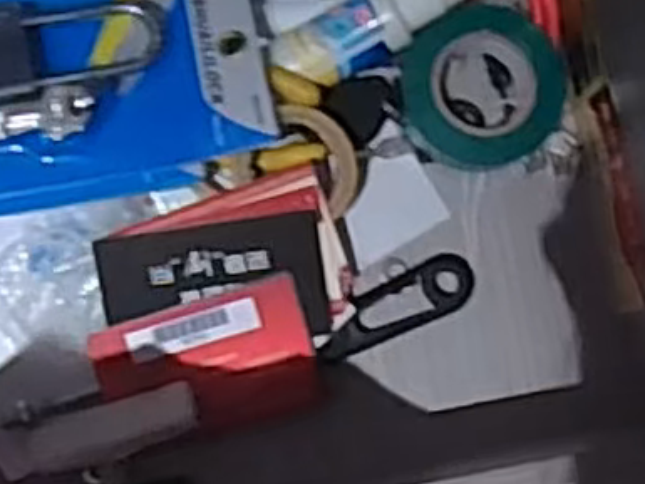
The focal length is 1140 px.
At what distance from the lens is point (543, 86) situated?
0.481 metres

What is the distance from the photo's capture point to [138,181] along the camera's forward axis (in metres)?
0.455

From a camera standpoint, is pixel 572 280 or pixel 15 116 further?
pixel 572 280

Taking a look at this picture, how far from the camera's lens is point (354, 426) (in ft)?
1.560

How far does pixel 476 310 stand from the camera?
0.491 meters

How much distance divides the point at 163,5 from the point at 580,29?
177 mm

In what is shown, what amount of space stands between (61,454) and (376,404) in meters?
0.129

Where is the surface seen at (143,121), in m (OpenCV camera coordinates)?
(-0.071, -0.048, 0.452)

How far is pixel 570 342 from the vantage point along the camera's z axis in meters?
0.491

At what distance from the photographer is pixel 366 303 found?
483mm

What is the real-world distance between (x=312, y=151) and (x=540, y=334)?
0.410 ft

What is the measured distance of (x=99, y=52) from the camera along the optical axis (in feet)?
1.497

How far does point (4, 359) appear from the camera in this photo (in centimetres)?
47.0

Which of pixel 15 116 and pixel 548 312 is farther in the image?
pixel 548 312

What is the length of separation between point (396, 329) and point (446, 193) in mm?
63

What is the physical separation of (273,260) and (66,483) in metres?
0.124

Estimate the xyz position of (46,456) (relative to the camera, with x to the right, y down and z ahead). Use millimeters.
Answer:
(-110, 86, 458)

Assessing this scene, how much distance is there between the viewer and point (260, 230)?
18.02 inches

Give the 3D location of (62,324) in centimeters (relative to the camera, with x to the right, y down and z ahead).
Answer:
(-10.6, 3.4, 46.9)

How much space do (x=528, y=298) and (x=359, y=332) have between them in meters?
0.076
